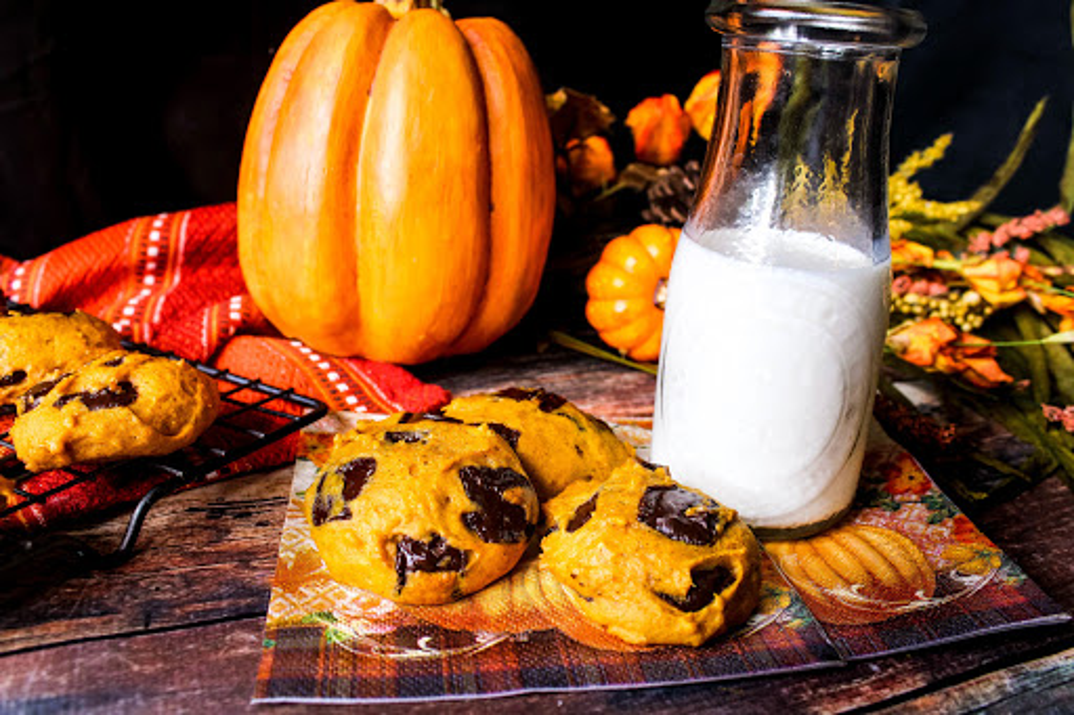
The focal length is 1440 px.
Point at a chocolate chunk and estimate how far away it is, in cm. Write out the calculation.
Location: (680, 514)
Opposite edges: (640, 502), (720, 529)
Size in pixels = √((720 − 640)² + (529 − 502)²) = 84 px
Physical size ≈ 2.2 cm
Depth = focal length × physical size ÷ size in pixels = 1440 × 2.2 ÷ 84 = 37.7 cm
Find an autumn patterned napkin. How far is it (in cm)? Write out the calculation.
Location: (556, 646)
Opposite edges: (267, 640), (1054, 602)
Size in pixels = √((1054 − 267)² + (640 − 602)²) = 788 px
Physical size ≈ 21.1 cm
Depth = focal length × physical size ÷ size in pixels = 1440 × 21.1 ÷ 788 = 38.6 cm
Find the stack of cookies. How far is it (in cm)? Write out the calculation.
Location: (521, 493)
Opposite edges: (319, 472), (756, 569)
Size in pixels = √((756 − 319)² + (569 − 472)²) = 448 px
Physical size ≈ 12.0 cm
Depth = focal length × physical size ÷ size in pixels = 1440 × 12.0 ÷ 448 = 38.6 cm
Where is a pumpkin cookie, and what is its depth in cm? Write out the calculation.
Location: (422, 510)
Opposite edges: (307, 512), (538, 508)
Size in pixels = √((538 − 307)² + (512 − 508)²) = 231 px
Physical size ≈ 6.2 cm
Depth = focal length × physical size ÷ size in pixels = 1440 × 6.2 ÷ 231 = 38.6 cm
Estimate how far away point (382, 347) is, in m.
0.544
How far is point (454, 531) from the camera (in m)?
0.382
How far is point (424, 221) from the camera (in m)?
0.507
